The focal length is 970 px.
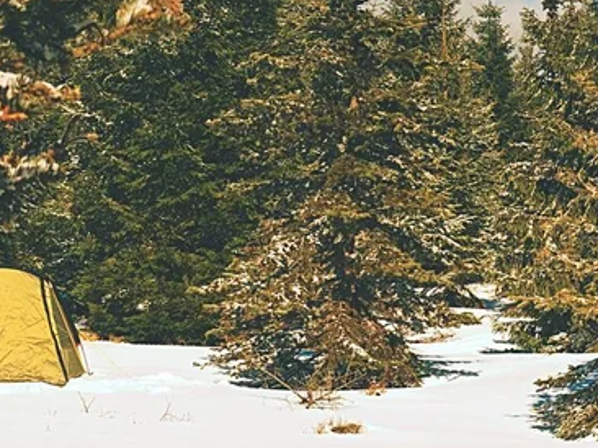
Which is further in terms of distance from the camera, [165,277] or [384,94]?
[165,277]

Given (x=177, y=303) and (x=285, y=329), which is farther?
(x=177, y=303)

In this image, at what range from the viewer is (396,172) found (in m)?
17.7

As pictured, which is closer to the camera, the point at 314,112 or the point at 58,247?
the point at 314,112

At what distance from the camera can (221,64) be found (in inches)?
951

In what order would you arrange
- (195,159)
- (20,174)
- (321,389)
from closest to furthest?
(20,174), (321,389), (195,159)

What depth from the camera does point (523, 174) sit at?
22.5 m

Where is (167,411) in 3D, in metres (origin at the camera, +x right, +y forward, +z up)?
(-1.93, 14.31, -2.75)

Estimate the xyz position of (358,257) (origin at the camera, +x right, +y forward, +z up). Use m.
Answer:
(1.07, 17.55, -0.60)

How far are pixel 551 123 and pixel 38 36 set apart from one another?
13.8 m

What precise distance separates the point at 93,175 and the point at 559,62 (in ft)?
37.7

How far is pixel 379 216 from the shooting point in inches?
706

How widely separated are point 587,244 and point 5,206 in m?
11.8

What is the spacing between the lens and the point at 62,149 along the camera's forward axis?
406cm

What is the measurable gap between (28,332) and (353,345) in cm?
565

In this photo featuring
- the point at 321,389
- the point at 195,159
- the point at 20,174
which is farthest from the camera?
the point at 195,159

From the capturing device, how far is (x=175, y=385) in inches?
669

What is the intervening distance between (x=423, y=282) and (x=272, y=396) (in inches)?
134

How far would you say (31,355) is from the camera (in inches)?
661

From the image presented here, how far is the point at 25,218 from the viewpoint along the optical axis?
81.8 feet

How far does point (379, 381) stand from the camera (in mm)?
17692

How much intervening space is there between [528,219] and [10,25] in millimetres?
19228

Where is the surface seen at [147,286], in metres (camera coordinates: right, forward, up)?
(-3.56, 22.89, -1.48)
